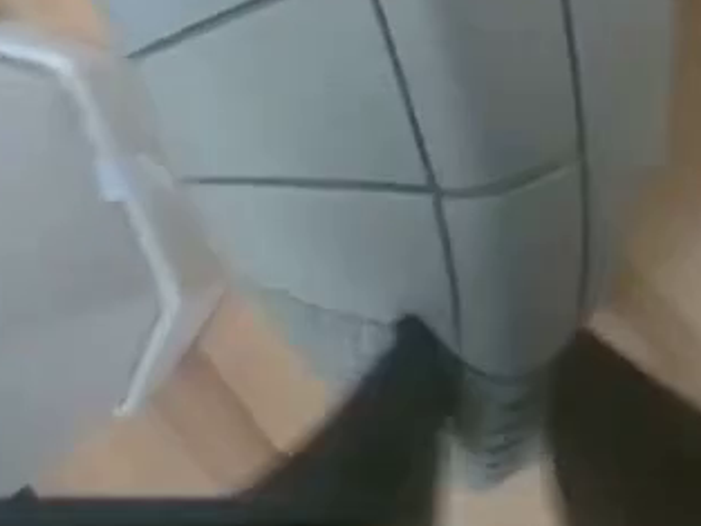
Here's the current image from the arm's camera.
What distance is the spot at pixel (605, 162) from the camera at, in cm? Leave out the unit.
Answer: 8.8
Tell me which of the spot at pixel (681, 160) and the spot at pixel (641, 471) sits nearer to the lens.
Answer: spot at pixel (641, 471)
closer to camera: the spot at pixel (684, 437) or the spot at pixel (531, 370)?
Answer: spot at pixel (684, 437)
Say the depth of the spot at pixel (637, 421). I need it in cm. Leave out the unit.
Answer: 7.0
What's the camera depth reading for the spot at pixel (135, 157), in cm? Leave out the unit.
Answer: 21.0
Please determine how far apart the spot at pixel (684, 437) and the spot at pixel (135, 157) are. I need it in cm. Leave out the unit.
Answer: 17.6
